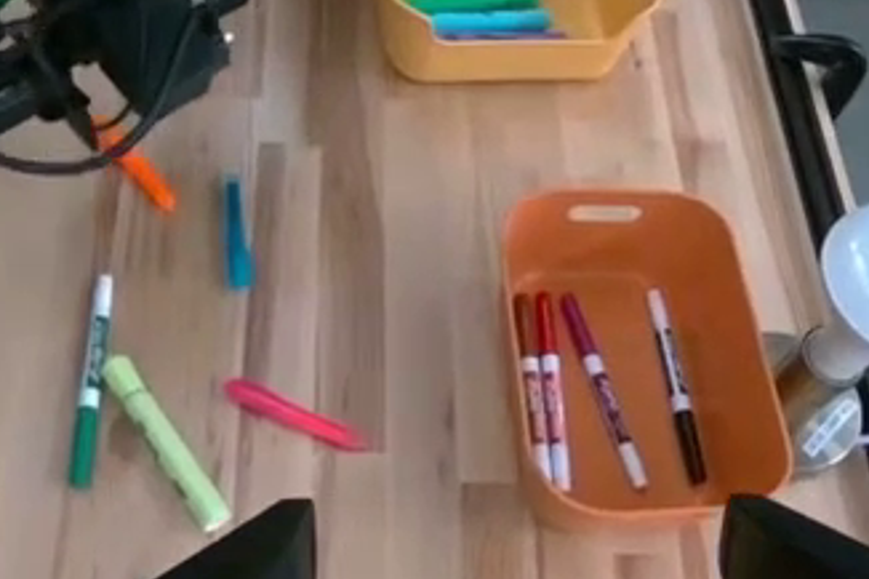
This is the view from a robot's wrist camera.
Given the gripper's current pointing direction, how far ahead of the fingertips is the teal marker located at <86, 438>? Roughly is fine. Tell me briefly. Still 35 centimetres.
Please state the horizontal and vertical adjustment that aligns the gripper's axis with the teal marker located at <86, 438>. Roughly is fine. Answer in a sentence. It's 22 centimetres left and 15 centimetres down in the gripper's frame.
